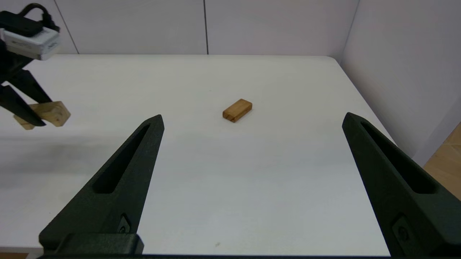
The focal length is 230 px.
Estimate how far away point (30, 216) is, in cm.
28.9
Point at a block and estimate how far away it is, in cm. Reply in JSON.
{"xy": [237, 110], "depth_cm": 43.3}
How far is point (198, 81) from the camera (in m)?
0.56
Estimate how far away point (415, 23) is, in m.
0.39
